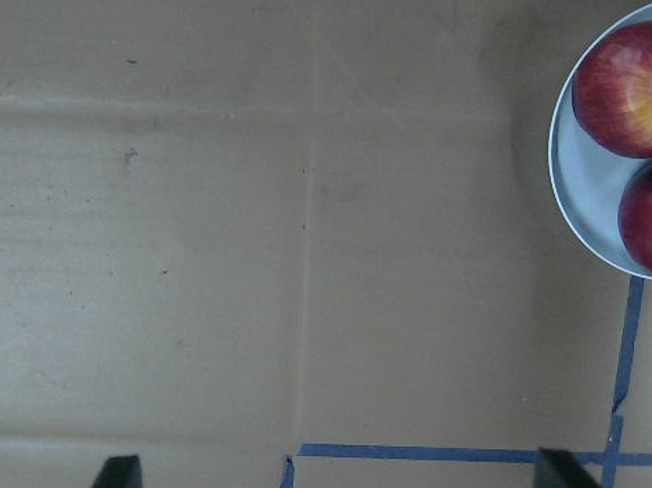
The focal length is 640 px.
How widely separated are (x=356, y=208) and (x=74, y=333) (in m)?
0.21

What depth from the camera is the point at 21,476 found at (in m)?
0.46

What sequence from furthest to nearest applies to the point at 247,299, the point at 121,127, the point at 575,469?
1. the point at 247,299
2. the point at 121,127
3. the point at 575,469

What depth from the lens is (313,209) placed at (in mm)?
438

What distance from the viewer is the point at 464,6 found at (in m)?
0.42

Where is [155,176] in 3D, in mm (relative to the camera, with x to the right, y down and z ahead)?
(-114, -46, 426)

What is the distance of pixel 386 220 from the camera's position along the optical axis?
443 mm

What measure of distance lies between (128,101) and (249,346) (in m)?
0.19

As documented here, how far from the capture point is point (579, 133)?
43.6 cm

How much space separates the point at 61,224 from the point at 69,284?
0.136ft

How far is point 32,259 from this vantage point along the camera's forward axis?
1.406 ft

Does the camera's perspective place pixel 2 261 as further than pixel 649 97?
Yes

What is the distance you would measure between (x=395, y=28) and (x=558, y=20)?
10.7 centimetres

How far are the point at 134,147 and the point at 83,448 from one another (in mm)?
220

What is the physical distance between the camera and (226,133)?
424mm

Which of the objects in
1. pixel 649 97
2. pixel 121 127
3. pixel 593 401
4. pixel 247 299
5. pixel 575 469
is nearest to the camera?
pixel 575 469

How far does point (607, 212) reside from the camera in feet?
1.47

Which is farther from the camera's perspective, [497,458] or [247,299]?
[497,458]

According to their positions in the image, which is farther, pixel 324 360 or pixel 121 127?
pixel 324 360

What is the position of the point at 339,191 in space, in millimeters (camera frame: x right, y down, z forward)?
(9, -36, 437)

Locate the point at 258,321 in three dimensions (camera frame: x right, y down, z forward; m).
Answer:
(-0.048, 0.054, 0.449)

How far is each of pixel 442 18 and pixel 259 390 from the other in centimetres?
28.2

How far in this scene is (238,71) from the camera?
41.7 cm
